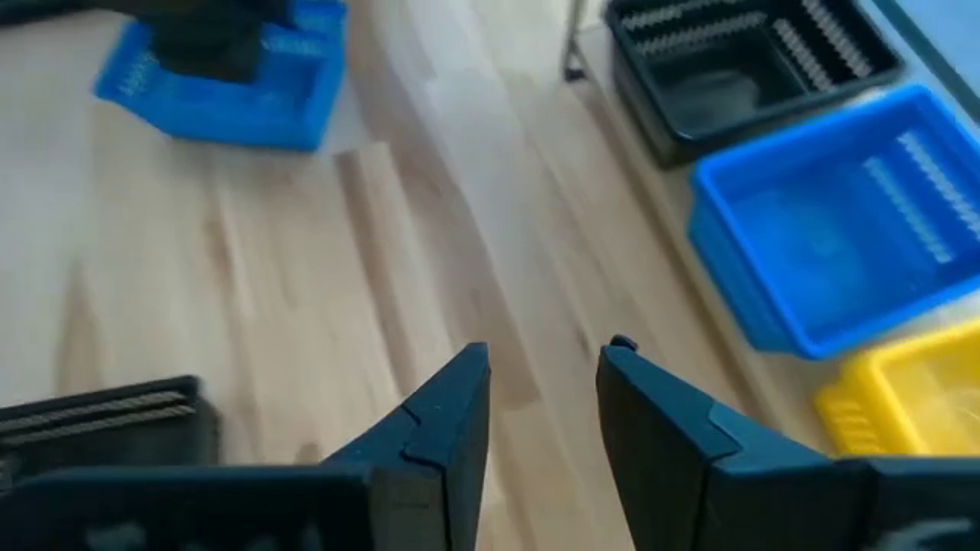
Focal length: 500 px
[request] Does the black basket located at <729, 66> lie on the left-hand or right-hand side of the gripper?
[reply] It's right for the black basket located at <729, 66>.
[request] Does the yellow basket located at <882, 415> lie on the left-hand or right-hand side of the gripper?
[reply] It's right for the yellow basket located at <882, 415>.
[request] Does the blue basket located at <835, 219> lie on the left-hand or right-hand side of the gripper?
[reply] It's right for the blue basket located at <835, 219>.
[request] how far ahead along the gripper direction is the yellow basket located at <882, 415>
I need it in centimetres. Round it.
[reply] Roughly 9cm.
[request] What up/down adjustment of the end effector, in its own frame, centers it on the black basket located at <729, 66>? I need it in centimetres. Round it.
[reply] Move 8cm up.
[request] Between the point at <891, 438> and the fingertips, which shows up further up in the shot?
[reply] In the shot, the fingertips appear further up.
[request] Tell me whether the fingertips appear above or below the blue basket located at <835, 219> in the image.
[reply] The fingertips appear below the blue basket located at <835, 219> in the image.
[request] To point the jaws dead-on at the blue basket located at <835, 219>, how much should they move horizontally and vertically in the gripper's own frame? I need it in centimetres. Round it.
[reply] Move 23cm right and 3cm down.
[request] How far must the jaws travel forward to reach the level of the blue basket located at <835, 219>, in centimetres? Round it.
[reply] Approximately 25cm.
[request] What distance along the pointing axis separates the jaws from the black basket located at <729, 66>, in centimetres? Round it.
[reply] Around 34cm to go.
